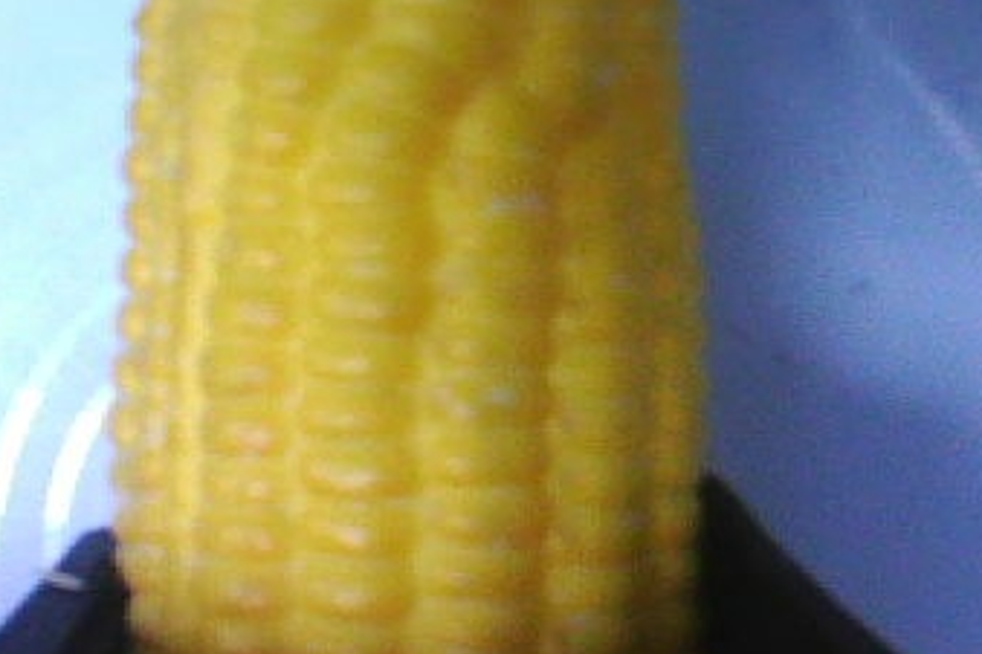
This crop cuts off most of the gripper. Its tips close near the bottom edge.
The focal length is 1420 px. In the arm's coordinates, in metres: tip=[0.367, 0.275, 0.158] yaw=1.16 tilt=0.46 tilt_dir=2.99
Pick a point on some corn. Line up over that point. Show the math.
Corn: at (409, 409)
Going straight down, the gripper lands at: (427, 629)
Gap right in the image ≈ 0.003 m
Gap up in the image ≈ 0.019 m
Image right, in the arm's axes = (cos(yaw), sin(yaw)) = (cos(1.16), sin(1.16)) = (0.399, 0.917)
Image up, in the arm's axes = (-sin(yaw), cos(yaw)) = (-0.917, 0.399)
Move = gap right × image right + gap up × image up = 0.003 × (0.399, 0.917) + 0.019 × (-0.917, 0.399) = (-0.016, 0.010) m
Goal = tip + move = (0.367, 0.275) + (-0.016, 0.010) = (0.351, 0.285) m
Length of the move = √((-0.016)² + 0.010²) = 0.019 m
Lined up to begin with (within 0.02 m)? 0.019 < 0.02, so yes
